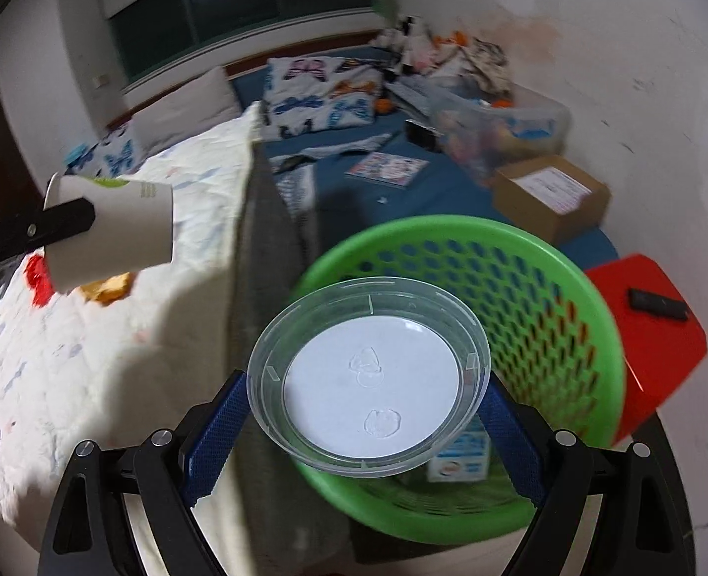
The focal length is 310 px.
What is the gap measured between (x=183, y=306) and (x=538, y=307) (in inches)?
12.50

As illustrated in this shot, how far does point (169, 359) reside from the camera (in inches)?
7.22

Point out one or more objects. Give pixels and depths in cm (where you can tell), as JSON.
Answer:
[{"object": "green basket", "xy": [583, 318], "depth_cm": 20.2}, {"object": "clear lid", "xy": [368, 382]}]

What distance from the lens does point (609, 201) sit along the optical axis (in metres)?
0.56

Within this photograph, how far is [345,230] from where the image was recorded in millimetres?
737

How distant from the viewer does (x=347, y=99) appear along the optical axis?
4.064 ft

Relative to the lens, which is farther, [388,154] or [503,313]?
[388,154]

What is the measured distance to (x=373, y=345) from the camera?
0.13 meters

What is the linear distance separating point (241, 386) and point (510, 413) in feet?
0.30

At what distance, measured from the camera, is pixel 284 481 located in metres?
0.16

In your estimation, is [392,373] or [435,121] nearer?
[392,373]

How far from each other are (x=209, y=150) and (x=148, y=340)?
37.4 cm

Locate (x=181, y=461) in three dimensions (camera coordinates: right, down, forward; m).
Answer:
(-0.046, 0.045, 0.062)

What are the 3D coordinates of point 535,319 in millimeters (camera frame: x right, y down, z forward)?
(182, 31, 268)

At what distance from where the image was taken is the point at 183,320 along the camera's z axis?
20.5 cm

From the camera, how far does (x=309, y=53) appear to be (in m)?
1.42

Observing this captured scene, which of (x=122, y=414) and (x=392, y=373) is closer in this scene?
(x=392, y=373)

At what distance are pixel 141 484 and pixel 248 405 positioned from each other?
2.33 inches
